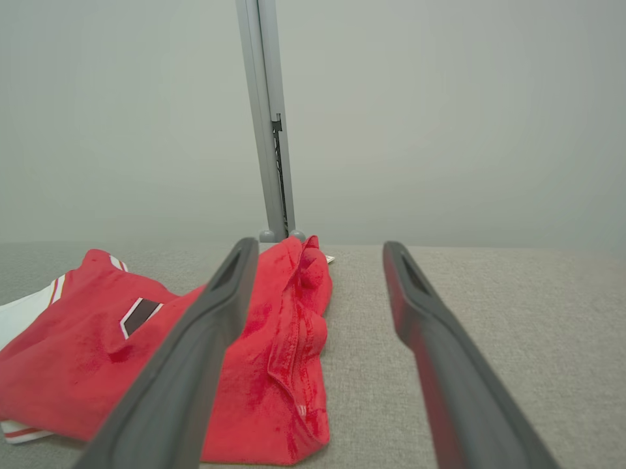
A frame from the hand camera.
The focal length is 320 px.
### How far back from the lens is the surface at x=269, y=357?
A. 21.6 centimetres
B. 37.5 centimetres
A.

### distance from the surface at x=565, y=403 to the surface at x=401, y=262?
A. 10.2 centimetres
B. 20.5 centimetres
B.

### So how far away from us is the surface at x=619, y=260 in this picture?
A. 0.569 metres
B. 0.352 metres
B.

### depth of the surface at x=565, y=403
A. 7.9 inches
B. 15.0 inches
A.

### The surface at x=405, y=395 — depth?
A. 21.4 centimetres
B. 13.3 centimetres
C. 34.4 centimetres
A.

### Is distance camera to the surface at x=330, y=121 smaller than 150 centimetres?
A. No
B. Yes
B.

